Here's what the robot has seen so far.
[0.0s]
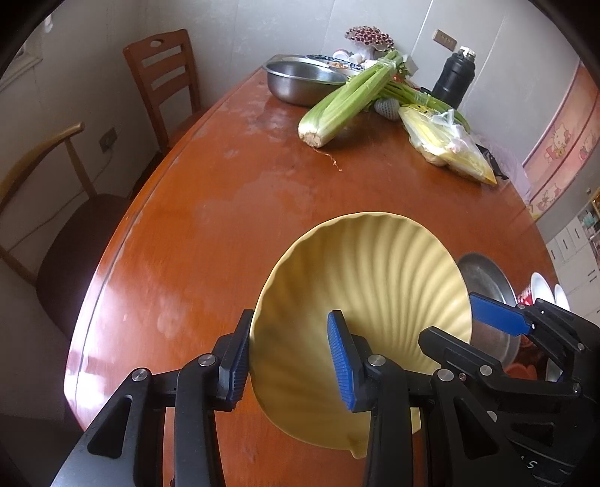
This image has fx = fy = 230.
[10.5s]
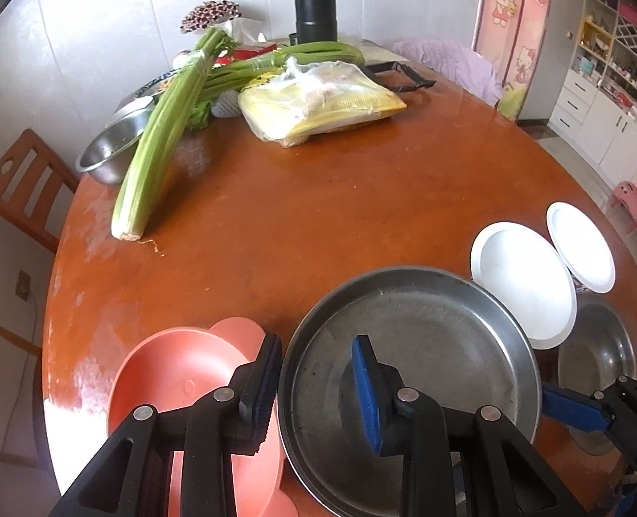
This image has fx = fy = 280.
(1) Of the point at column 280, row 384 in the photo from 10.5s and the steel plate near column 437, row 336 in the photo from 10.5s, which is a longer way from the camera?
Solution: the steel plate near column 437, row 336 in the photo from 10.5s
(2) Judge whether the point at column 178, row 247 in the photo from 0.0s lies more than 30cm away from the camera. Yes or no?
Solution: no
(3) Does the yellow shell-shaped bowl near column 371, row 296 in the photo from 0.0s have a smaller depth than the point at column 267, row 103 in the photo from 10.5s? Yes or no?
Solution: yes
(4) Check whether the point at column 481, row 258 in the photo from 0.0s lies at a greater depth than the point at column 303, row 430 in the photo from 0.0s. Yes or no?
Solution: yes
